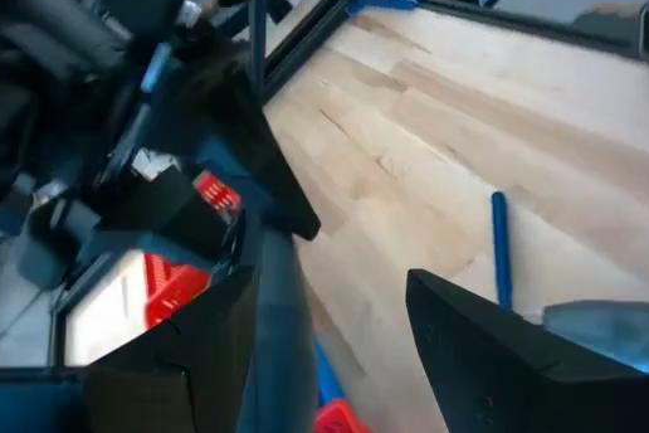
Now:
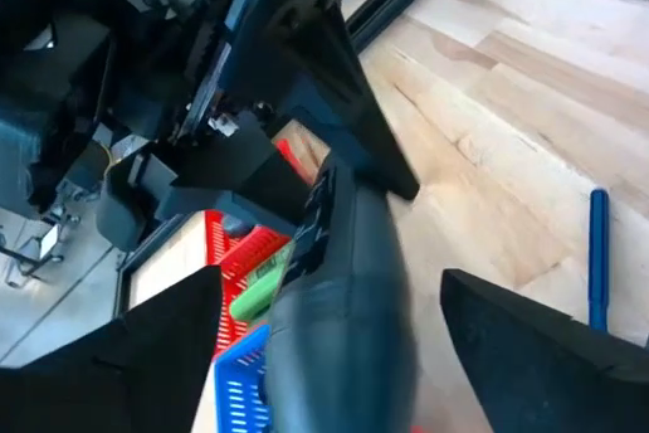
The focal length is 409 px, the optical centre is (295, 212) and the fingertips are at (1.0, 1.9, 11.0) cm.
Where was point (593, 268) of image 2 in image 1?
[498, 259]
